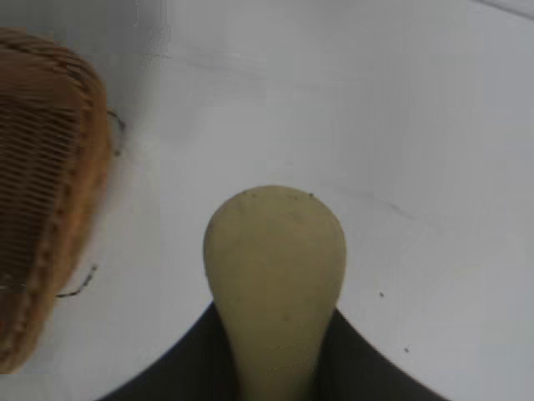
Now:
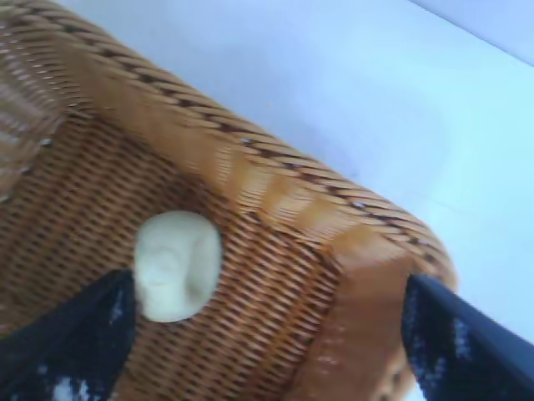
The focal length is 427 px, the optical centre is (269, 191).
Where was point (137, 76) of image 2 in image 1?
out of view
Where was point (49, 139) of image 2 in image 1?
out of view
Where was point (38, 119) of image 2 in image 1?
out of view
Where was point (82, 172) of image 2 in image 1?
out of view
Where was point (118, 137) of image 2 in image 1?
out of view
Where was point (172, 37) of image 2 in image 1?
out of view
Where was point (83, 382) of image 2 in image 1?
on the gripper
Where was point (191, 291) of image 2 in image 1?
out of view
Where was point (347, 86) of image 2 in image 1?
out of view
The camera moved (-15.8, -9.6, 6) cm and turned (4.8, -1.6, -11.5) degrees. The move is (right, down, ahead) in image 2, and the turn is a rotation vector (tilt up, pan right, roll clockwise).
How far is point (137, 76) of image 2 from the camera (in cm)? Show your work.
Match in image 1: out of view, so can't triangulate
Depth by eye ≈ 20.6 cm
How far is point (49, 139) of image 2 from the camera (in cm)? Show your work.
Match in image 1: out of view, so can't triangulate
Depth by eye ≈ 27.6 cm
